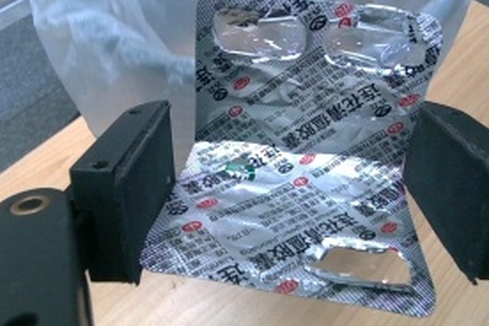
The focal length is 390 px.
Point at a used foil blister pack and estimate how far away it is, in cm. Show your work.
Position in the image: (286, 218)
Opposite edges: (285, 293), (335, 2)
Size in pixels = √((335 − 285)² + (293 − 2)²) = 295 px
Actual size ≈ 7.8 cm
Distance from the camera = focal length × actual size / size in pixels = 390 × 7.8 / 295 = 10.3 cm
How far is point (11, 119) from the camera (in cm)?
122.6
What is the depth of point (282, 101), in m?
0.120
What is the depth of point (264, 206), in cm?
10.4
